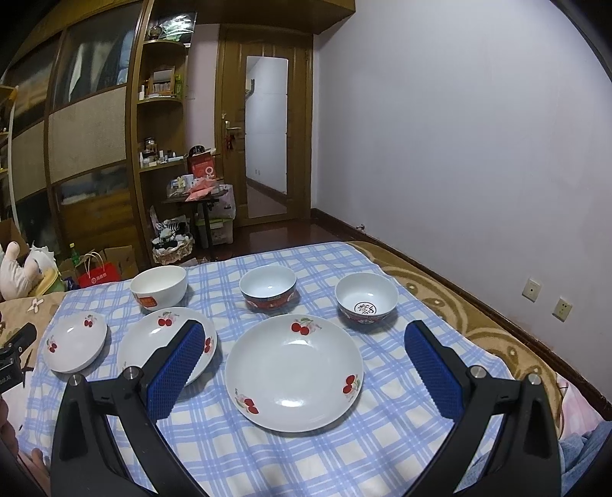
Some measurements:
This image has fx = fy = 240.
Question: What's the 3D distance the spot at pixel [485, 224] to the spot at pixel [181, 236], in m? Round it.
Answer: 1.8 m

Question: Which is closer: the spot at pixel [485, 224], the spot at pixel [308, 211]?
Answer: the spot at pixel [485, 224]

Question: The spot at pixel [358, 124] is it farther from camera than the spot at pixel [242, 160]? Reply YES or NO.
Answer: NO

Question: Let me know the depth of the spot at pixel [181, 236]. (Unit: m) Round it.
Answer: 1.4 m

